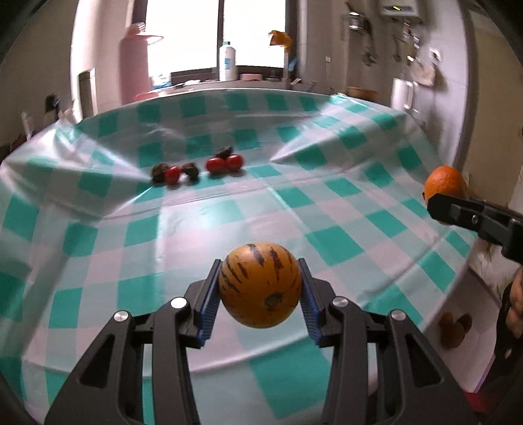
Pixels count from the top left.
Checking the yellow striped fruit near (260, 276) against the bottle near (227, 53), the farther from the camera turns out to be the bottle.
